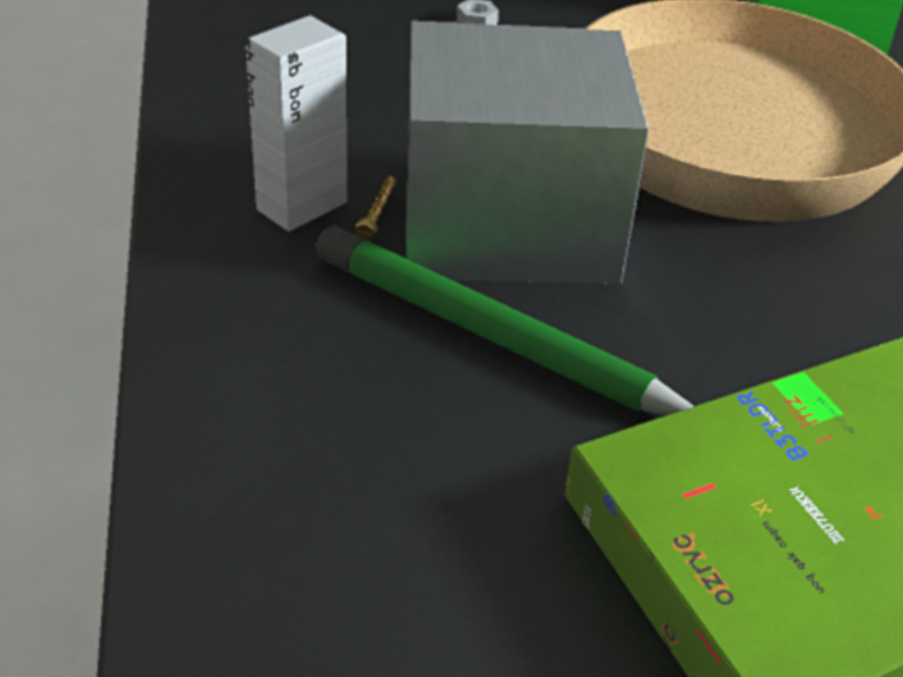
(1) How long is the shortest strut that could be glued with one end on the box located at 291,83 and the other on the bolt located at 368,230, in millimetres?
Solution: 10 millimeters
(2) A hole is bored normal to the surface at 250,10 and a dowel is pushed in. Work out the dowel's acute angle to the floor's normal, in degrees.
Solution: 0°
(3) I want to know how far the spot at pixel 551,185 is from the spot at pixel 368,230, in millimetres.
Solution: 71 millimeters
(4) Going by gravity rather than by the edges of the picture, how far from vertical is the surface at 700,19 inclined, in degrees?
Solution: 15°
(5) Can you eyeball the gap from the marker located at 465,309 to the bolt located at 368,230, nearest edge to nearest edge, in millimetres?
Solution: 7 millimeters
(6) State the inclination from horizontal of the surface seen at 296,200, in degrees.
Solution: 90°
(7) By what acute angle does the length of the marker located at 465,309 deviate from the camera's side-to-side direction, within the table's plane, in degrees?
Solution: 34°
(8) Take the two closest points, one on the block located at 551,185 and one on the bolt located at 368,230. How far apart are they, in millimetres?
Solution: 4 millimeters
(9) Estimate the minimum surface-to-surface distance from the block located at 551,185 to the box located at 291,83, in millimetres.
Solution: 22 millimeters
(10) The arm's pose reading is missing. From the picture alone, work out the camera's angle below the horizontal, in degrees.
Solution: 42°
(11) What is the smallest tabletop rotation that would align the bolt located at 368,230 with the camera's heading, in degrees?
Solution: 12°
